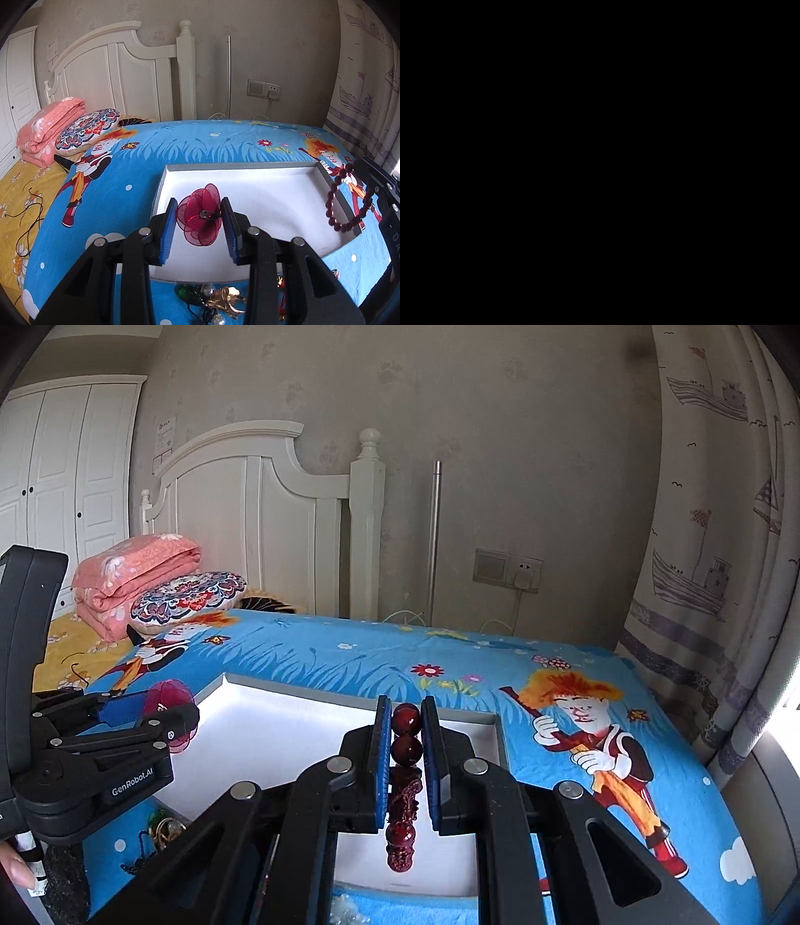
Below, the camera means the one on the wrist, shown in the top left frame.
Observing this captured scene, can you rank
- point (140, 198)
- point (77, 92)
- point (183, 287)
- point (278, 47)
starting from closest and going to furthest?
point (183, 287) → point (140, 198) → point (278, 47) → point (77, 92)

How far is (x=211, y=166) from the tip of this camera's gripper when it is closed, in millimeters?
119

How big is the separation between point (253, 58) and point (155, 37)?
51.6 centimetres

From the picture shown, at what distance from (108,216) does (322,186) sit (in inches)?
14.69

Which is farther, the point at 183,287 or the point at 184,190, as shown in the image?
the point at 184,190

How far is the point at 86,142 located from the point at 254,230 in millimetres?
650

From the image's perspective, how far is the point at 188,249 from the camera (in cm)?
16.2

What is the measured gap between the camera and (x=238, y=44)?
0.55m

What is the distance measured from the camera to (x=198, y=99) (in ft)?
2.51

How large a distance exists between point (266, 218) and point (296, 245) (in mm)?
145

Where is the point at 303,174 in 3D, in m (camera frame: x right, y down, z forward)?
(0.203, 0.019, 0.252)

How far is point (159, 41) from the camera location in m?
0.59

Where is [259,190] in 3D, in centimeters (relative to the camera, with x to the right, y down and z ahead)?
(9.6, 4.0, 23.0)

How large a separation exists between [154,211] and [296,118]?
0.85 metres

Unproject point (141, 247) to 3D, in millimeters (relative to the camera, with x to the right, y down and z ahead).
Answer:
(-27, 38, 60)

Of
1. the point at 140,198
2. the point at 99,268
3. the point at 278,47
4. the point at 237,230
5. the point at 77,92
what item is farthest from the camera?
the point at 77,92

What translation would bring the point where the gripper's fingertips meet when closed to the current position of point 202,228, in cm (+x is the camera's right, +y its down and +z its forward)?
(0.2, 1.0, -2.8)

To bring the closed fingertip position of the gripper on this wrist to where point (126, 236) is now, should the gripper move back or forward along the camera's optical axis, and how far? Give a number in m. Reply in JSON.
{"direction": "forward", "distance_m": 0.044}

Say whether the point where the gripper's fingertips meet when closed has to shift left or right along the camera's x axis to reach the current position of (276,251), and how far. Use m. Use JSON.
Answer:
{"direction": "right", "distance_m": 0.039}

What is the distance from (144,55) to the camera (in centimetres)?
61.4

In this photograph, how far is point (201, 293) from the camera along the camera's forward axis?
0.12 metres

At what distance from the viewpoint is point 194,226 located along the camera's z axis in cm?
10.1

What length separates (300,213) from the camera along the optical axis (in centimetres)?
18.9

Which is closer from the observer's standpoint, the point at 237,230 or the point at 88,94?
the point at 237,230

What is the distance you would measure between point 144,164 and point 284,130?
40.6 cm

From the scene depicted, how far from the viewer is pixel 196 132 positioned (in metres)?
0.40

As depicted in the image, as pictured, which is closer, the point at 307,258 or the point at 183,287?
the point at 307,258
